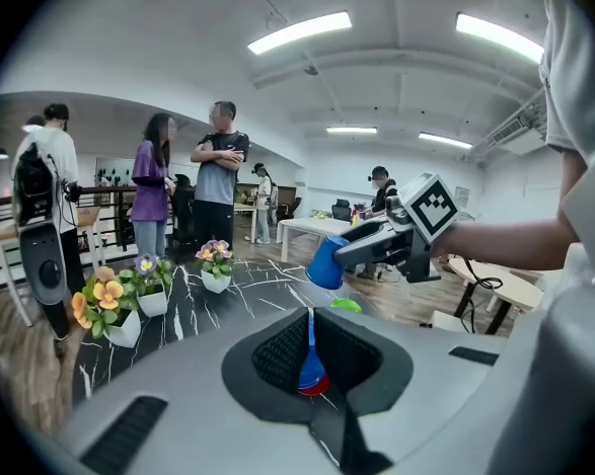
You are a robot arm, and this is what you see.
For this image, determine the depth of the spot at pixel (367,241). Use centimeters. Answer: About 20.2 centimeters.
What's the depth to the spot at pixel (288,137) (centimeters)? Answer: Approximately 394.2 centimeters.
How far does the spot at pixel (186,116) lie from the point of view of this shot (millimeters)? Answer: Around 1767 millimeters.
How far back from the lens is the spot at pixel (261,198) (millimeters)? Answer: 2932 millimeters.
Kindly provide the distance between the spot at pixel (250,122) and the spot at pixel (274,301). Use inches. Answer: Close to 145.8 inches.
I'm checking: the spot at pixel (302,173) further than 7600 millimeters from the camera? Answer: no
